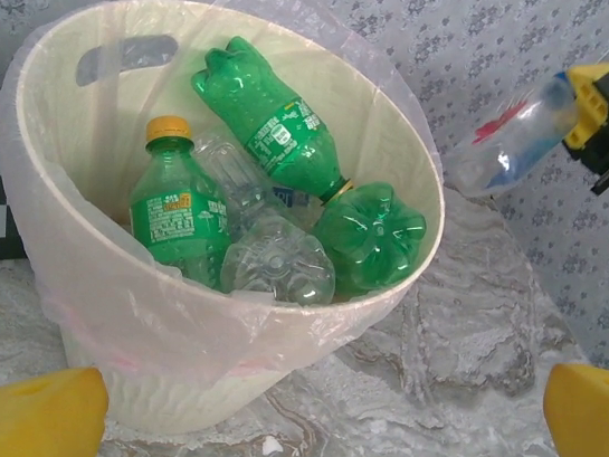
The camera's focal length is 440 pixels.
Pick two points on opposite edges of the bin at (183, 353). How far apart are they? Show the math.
Actual size ≈ 27.6 cm
Edge pixels: (28, 254), (427, 128)
Apparent size = sqrt((427 - 28)^2 + (254 - 128)^2) = 418 px
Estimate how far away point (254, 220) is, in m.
0.335
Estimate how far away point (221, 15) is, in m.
0.336
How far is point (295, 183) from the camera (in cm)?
34.3
